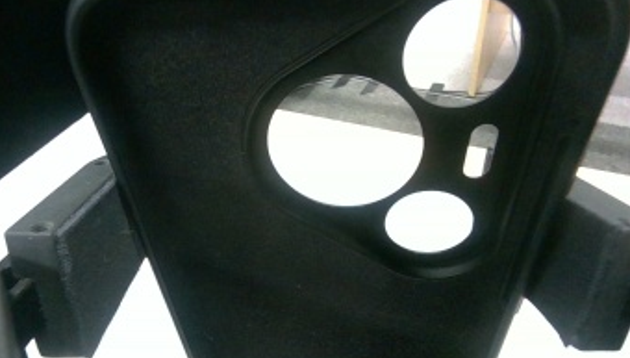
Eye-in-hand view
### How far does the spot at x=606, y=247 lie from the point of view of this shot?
I'd estimate 7.0 cm.

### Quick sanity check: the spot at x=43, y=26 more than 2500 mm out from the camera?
no

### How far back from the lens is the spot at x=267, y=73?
I'd say 6.0 cm.

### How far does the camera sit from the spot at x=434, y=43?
The camera is 190.3 cm from the spot at x=434, y=43.

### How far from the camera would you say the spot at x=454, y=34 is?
It's 193.4 cm away.

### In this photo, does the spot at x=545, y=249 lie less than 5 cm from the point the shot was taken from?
no

